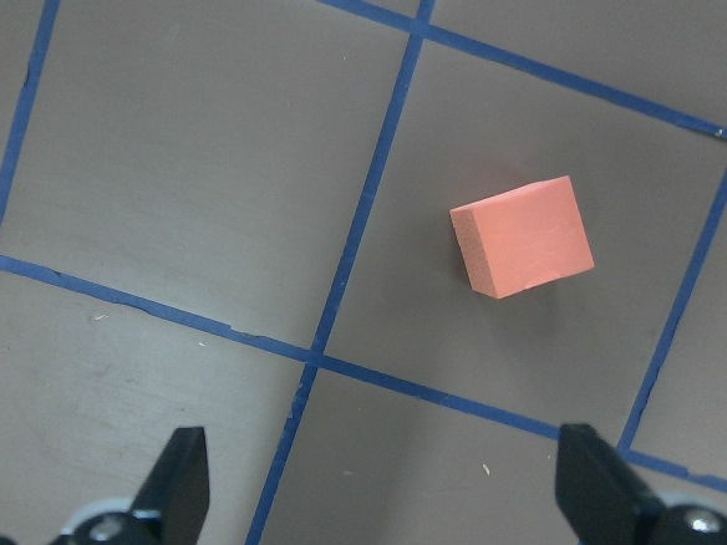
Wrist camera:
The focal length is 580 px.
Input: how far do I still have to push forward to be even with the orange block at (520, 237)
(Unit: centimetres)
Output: Approx. 20.9 centimetres.
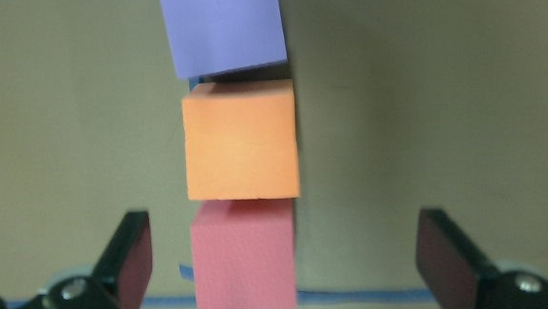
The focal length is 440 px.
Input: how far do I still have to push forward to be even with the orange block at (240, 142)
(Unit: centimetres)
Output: Approx. 8.1 centimetres.
